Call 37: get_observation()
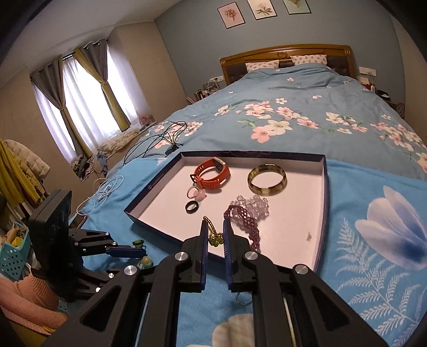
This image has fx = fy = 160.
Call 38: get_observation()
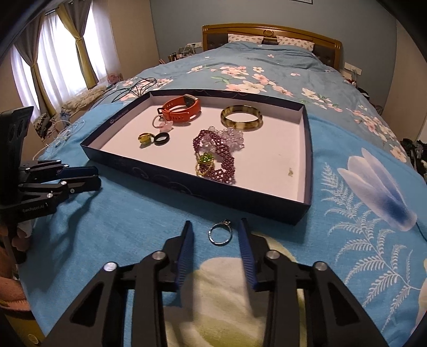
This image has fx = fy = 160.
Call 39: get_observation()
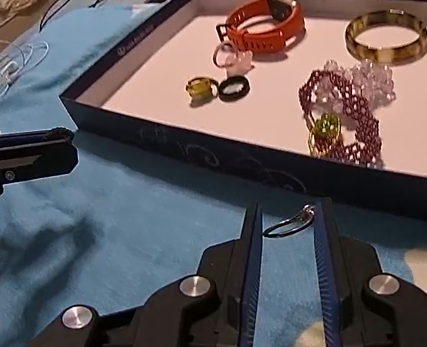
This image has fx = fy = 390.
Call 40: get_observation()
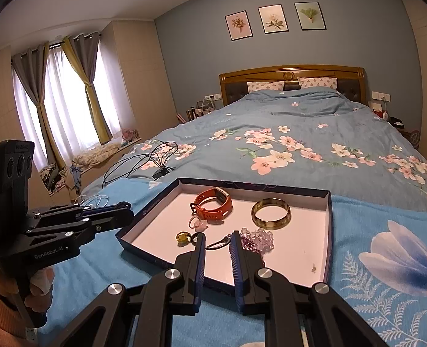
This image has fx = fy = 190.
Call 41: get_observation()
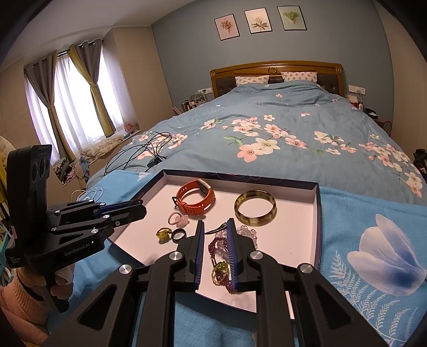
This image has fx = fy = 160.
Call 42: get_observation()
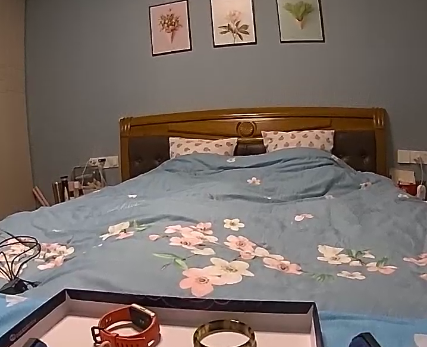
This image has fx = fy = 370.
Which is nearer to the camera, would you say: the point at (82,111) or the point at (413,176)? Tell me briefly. The point at (413,176) is closer.
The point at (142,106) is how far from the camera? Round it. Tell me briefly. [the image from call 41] Roughly 87 inches.
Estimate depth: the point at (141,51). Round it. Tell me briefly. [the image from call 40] 88 inches or so.
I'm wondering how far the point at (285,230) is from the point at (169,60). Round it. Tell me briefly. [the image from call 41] They're about 120 inches apart.
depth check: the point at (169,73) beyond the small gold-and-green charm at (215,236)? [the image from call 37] Yes.
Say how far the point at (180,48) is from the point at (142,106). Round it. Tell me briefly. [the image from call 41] About 46 inches apart.
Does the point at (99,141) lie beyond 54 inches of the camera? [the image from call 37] Yes.
